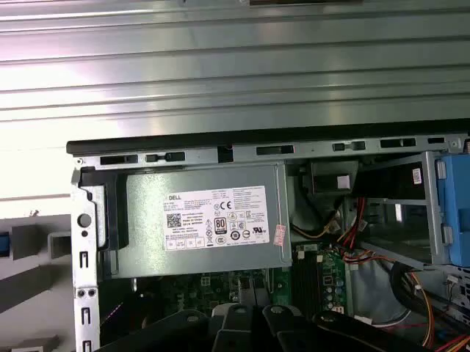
The depth at the power-supply box at (206, 221) is 216 millimeters.
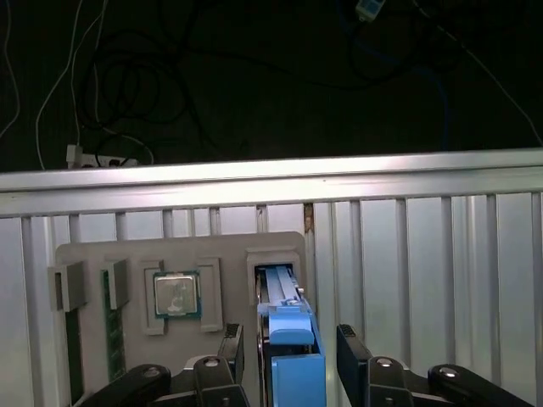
The depth at the grey fixture tray at (230, 245) is 278 millimeters.
